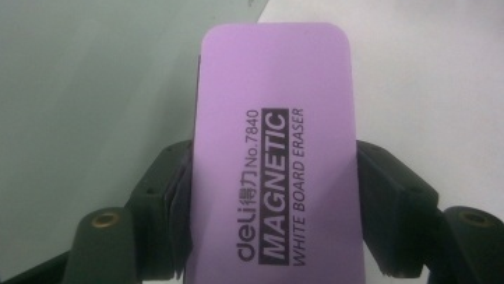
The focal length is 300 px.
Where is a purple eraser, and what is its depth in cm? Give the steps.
Position in the image: (275, 260)
Endpoints: (194, 167), (355, 167)
Size in the image = 355 − 194 = 161 px
True size ≈ 4.7 cm
Distance = focal length × true size ÷ size in the image = 300 × 4.7 ÷ 161 = 8.8 cm
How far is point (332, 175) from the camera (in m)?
0.088
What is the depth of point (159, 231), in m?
0.071
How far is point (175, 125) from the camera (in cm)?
14.5
